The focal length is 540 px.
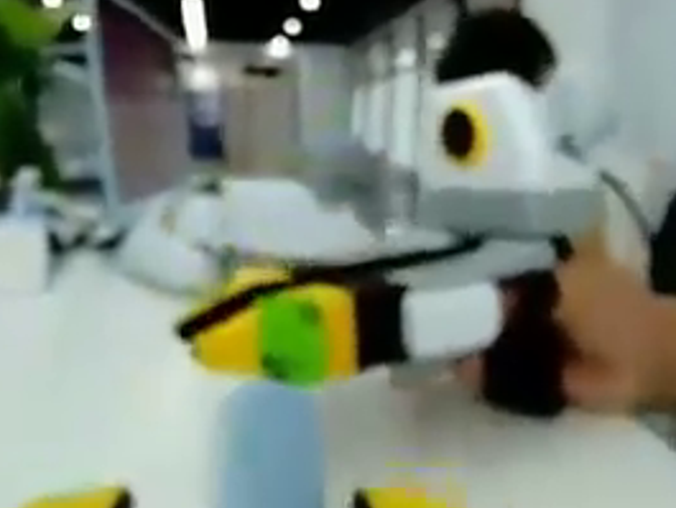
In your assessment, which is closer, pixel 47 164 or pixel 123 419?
pixel 123 419

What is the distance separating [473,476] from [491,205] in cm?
10.7

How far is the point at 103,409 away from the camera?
20.5cm

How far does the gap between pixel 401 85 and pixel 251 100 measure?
2019 millimetres

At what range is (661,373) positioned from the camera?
21.9cm

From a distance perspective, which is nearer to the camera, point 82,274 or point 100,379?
point 100,379

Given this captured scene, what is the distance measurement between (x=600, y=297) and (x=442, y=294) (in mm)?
84

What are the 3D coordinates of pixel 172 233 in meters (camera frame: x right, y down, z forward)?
(-0.126, -0.015, 0.403)

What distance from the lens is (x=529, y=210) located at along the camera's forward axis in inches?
8.09

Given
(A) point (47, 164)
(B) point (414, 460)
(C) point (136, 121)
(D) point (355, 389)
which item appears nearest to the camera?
(B) point (414, 460)

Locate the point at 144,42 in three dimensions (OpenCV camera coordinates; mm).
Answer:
(-225, -254, 587)

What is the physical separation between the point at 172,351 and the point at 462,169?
0.567ft

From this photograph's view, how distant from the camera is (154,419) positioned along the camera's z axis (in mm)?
203

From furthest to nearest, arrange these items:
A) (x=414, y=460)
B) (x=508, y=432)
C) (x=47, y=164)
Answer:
(x=47, y=164), (x=508, y=432), (x=414, y=460)

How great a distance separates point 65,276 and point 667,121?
2.392m

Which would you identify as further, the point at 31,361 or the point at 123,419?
the point at 31,361

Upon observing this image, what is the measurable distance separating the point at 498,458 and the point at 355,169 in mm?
6378

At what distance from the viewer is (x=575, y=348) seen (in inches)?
8.71

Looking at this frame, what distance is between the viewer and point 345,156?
255.89 inches

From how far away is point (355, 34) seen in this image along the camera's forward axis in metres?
6.202

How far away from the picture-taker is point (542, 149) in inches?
8.00

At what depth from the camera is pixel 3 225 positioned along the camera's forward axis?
0.334 metres

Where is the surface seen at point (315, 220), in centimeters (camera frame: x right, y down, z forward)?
(-2.9, -4.2, 69.0)
